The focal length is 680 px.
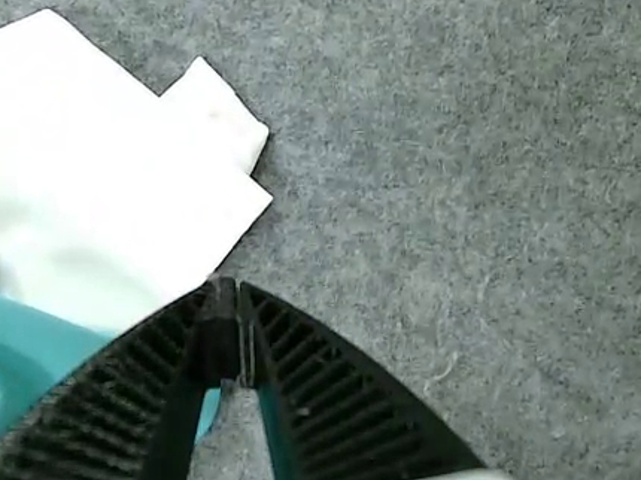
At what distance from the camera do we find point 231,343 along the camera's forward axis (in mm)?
118

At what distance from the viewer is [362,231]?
0.820 ft

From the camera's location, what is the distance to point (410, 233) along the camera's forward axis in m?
0.251

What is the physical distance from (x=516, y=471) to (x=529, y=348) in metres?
0.045

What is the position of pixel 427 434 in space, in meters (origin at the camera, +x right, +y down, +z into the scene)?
(0.013, 0.025, 0.090)

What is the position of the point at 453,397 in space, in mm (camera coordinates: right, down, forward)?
(48, 57, 258)

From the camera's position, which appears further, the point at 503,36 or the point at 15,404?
the point at 503,36

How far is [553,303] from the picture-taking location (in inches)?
10.14

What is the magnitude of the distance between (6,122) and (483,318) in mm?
183

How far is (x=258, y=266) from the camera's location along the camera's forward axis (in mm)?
248

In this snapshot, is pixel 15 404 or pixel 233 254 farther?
pixel 233 254

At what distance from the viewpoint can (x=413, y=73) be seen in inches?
9.69

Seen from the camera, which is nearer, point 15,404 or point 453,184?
point 15,404

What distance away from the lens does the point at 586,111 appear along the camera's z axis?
0.252 metres

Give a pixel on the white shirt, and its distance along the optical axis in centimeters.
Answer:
(55, 166), 22.6 centimeters

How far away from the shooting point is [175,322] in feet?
0.384

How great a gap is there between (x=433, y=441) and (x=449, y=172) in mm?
172

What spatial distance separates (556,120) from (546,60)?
22 millimetres
